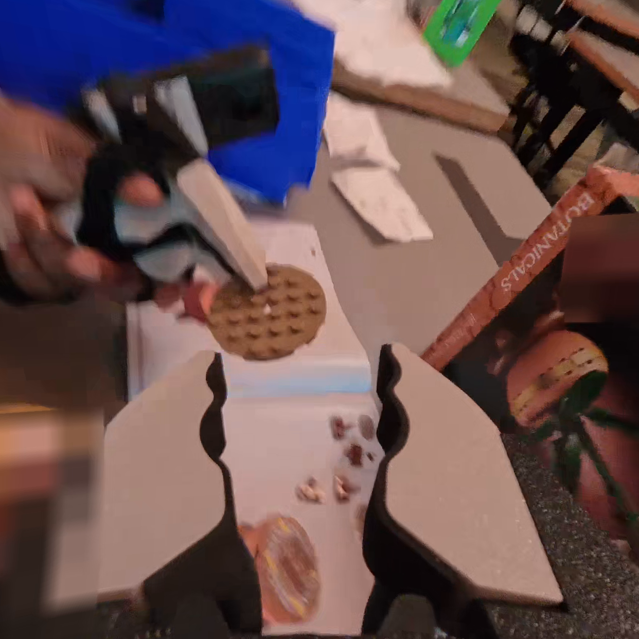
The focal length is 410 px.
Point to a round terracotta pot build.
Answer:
(287, 569)

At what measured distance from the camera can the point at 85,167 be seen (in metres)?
0.188

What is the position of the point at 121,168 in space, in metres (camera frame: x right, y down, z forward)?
(-0.083, -0.060, 0.182)

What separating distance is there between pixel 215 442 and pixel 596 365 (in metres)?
0.199

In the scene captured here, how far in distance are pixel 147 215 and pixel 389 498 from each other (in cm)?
16.4

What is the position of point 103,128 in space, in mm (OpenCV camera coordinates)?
(-112, -94, 229)

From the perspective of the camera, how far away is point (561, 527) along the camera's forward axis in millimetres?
67

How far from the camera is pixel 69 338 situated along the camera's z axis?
0.885 feet

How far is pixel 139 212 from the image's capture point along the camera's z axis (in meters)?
0.188

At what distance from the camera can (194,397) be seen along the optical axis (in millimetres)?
99

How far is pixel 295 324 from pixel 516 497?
0.103m

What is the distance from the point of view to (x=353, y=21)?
726mm

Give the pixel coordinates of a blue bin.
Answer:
(113,8)

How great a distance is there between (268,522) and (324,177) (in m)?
0.399

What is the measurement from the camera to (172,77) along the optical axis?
0.254 meters

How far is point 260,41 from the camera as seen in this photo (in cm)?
51.4
